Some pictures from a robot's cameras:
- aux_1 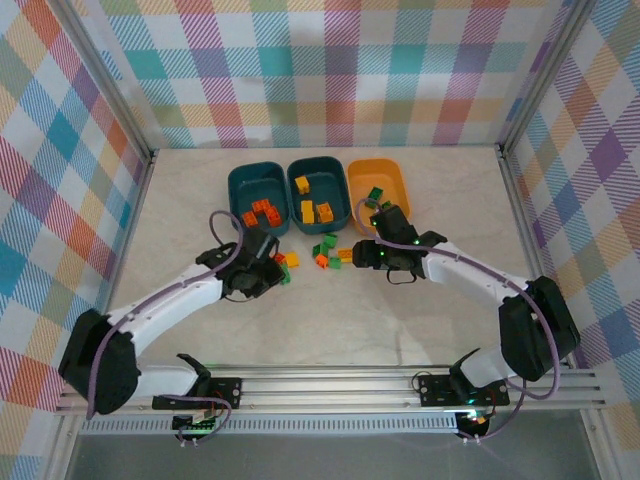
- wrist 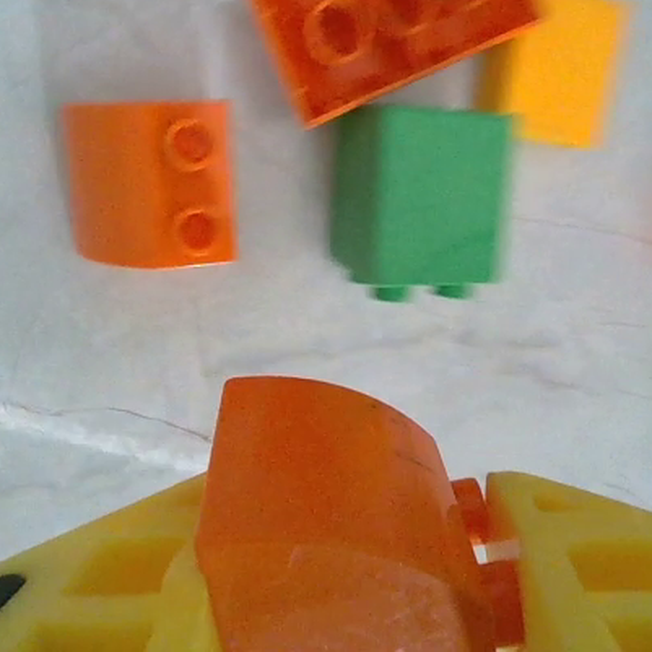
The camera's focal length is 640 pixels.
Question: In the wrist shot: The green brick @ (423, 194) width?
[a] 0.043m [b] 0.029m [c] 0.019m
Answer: a

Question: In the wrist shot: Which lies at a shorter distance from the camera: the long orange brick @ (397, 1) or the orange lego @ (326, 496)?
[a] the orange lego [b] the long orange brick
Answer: a

